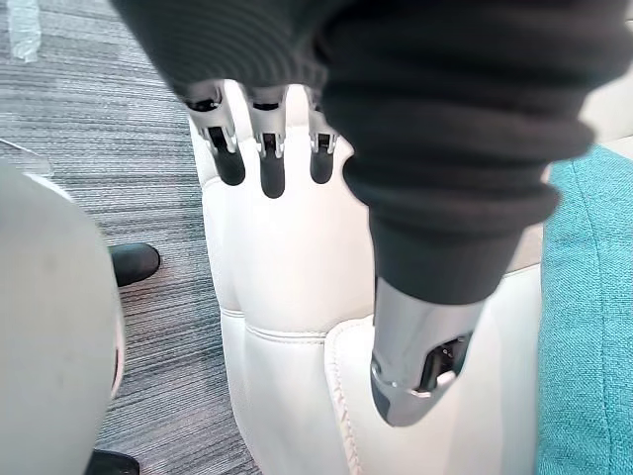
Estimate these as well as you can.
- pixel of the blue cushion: <593, 328>
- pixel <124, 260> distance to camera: 19 inches
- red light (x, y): Not in the image
